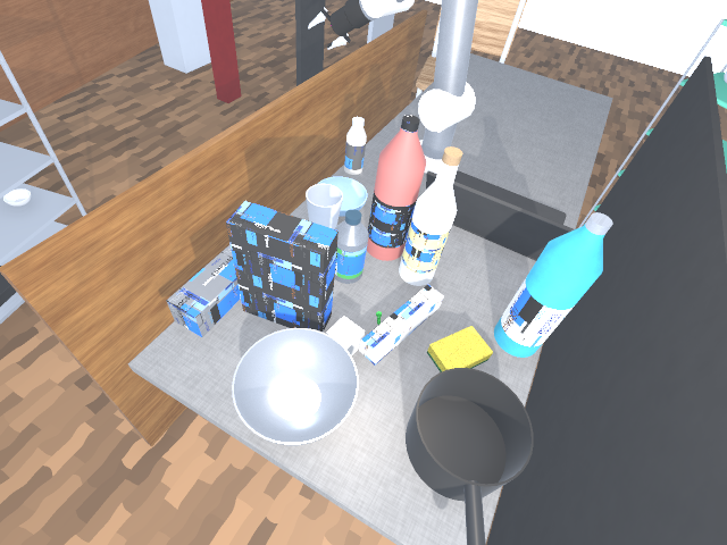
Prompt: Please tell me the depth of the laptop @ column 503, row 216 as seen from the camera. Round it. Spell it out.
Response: Eighty-four centimetres

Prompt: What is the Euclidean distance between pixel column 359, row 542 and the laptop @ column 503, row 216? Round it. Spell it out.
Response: One hundred centimetres

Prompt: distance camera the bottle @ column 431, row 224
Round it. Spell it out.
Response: Seventy-four centimetres

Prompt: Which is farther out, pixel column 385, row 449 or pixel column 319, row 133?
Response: Pixel column 319, row 133

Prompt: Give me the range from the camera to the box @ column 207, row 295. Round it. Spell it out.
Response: Seventy-one centimetres

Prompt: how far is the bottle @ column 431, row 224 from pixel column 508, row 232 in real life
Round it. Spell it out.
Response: Twenty-five centimetres

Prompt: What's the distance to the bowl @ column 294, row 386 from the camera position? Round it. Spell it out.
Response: Sixty-nine centimetres

